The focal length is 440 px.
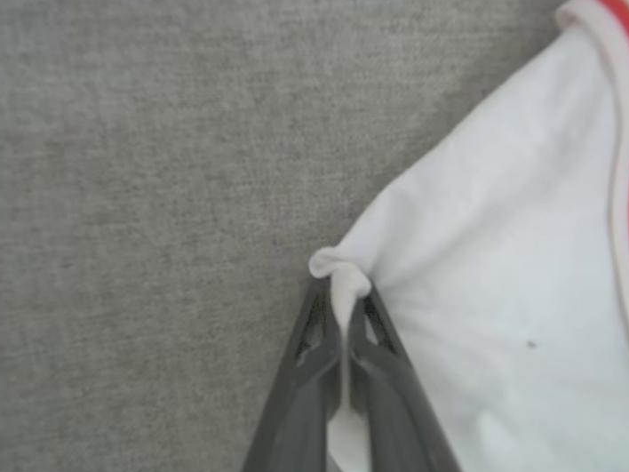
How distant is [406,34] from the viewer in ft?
0.290

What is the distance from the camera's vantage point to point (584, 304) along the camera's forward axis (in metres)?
0.098

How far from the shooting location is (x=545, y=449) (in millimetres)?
101

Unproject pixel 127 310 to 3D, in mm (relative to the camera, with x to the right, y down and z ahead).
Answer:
(-38, 15, 92)

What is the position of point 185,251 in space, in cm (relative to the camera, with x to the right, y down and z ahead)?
(-2.6, 0.3, 9.1)

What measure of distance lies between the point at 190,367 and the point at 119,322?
1.7cm

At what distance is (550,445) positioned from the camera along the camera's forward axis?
10.1cm

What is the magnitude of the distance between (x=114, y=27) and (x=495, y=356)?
0.346 feet

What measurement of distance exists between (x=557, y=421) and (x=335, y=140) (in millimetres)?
84

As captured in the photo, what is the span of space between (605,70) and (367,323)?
7.5cm

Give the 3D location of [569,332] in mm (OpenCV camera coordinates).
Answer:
(60, 23, 98)

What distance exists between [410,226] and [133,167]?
5.8 cm

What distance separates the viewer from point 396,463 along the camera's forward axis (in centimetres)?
6.1

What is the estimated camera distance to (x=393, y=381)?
0.068 metres

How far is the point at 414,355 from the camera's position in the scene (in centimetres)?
9.3

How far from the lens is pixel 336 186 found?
0.091 m

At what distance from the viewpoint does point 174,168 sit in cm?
9.0

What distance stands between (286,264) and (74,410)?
0.054 m
